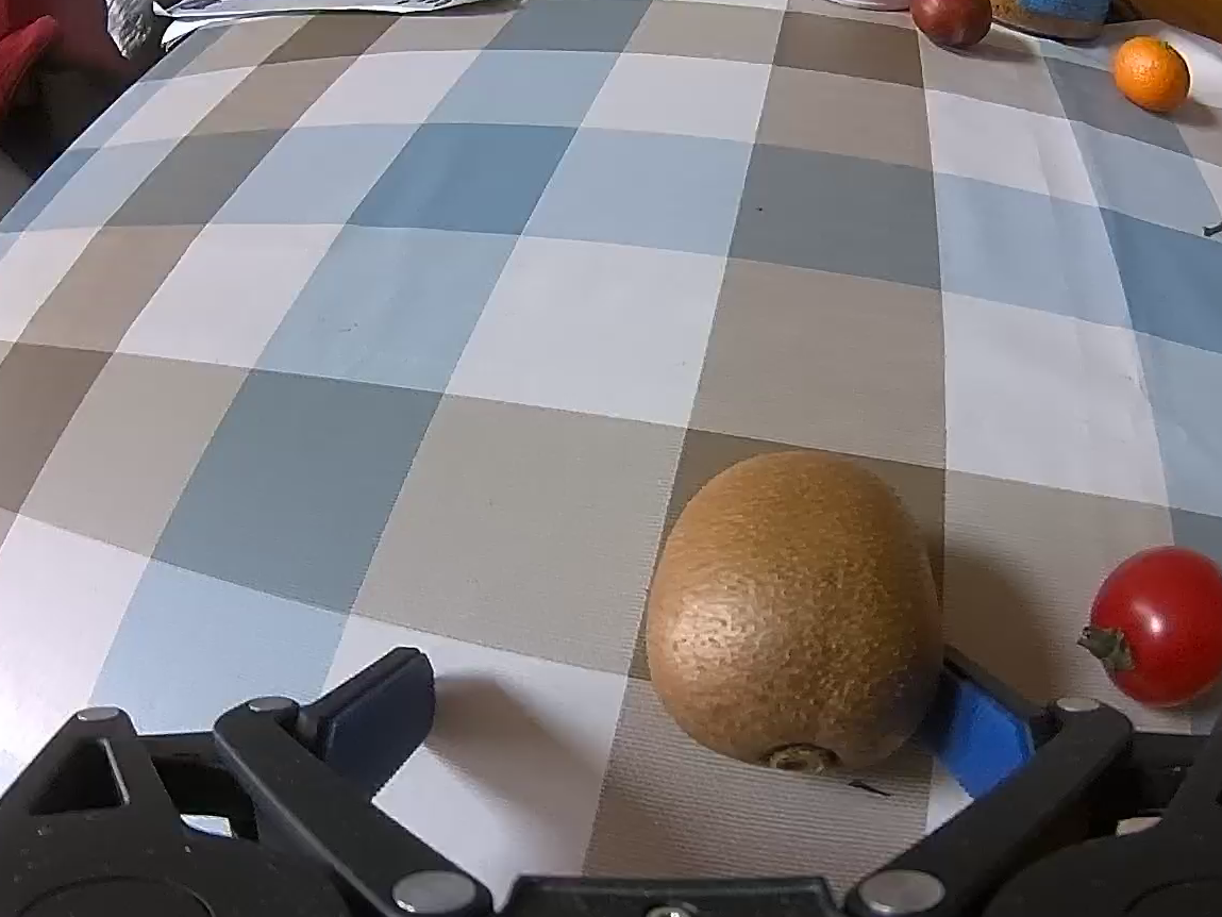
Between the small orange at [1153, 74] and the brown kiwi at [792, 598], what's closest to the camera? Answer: brown kiwi
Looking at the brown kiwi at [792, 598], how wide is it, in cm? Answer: 4.8
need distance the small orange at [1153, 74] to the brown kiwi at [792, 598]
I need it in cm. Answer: 31.8
